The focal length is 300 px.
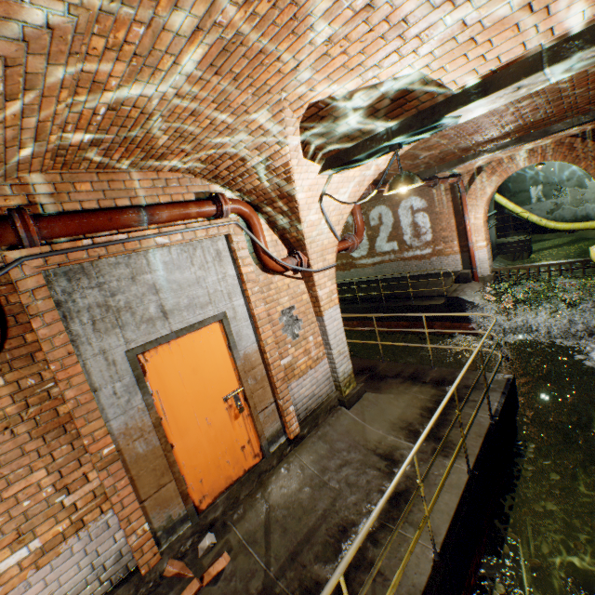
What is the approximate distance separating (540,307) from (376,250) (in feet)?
22.8

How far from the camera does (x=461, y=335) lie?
35.4ft

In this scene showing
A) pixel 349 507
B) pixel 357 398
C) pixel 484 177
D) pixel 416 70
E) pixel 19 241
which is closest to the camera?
pixel 416 70

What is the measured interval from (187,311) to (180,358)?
556mm

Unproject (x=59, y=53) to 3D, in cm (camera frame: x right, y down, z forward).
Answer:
(-119, -122, 149)

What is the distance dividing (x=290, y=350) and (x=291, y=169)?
2.72 metres

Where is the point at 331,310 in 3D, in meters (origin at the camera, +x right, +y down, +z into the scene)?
(0.61, 0.22, 5.30)

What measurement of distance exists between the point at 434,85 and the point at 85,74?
258 cm

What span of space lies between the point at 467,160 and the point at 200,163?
6.35m

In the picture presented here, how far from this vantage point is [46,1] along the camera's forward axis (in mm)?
1235

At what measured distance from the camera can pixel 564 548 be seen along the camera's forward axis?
6.82 meters

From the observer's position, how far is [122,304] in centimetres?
312

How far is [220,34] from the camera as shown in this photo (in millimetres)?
1701

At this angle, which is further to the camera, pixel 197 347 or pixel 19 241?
pixel 197 347

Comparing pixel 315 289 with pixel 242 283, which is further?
pixel 315 289

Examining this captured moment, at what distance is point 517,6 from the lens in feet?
6.06

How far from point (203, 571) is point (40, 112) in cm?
444

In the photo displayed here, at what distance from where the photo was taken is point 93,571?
2.90m

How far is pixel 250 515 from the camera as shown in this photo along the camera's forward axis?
3775mm

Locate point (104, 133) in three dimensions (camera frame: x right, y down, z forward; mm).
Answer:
(-1573, -1338, 2426)

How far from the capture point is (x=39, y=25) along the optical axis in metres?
1.30

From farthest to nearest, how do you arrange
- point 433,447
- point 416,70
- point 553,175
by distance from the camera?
point 553,175, point 433,447, point 416,70

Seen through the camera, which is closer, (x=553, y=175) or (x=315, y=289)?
(x=315, y=289)
